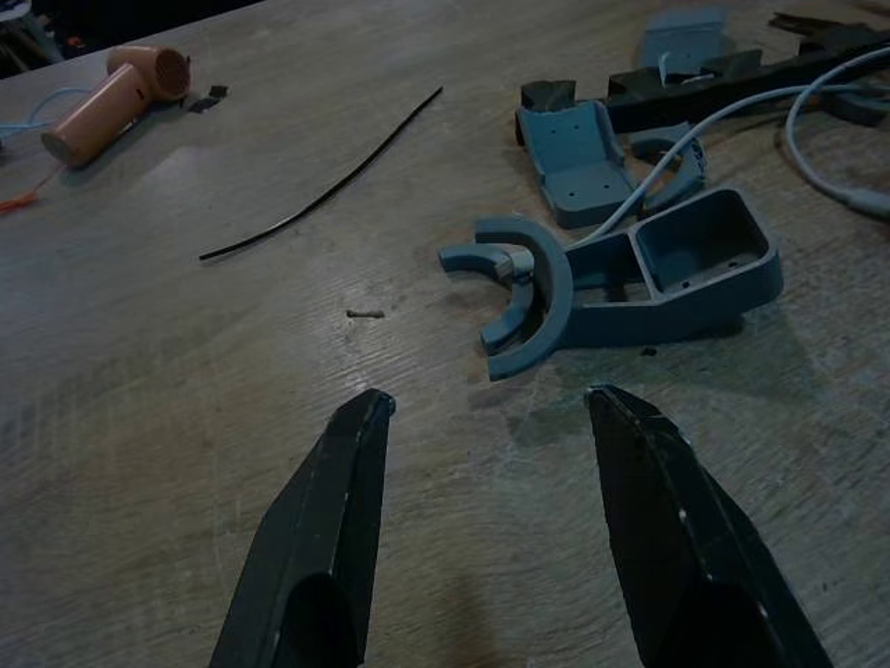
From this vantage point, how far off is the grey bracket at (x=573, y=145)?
Estimated at 286 mm.
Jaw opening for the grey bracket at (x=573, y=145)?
I'd estimate 41 mm.
